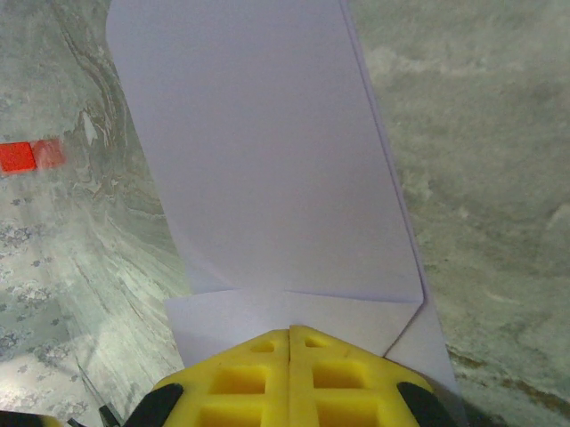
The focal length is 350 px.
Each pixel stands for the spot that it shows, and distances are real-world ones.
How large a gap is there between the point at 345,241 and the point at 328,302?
0.017 m

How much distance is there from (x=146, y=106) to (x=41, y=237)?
0.543 meters

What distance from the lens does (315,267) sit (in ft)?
0.267

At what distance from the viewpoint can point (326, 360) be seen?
0.236ft

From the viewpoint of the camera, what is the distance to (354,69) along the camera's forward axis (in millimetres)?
61

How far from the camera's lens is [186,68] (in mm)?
101

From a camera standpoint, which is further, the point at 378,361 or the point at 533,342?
the point at 378,361

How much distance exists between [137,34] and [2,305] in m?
0.678

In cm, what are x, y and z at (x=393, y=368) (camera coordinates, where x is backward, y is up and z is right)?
(-6.8, -3.1, 2.1)

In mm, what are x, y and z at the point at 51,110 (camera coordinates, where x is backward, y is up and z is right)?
(-255, 76, -174)

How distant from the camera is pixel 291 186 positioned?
80mm

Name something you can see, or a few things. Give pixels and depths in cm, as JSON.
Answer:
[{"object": "paper", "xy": [267, 178], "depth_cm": 8.6}]

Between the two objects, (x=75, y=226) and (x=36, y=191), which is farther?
(x=36, y=191)

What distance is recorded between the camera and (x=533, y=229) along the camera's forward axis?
0.047 meters

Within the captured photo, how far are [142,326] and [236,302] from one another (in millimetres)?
135

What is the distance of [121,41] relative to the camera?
13.0cm

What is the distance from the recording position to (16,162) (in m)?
0.373
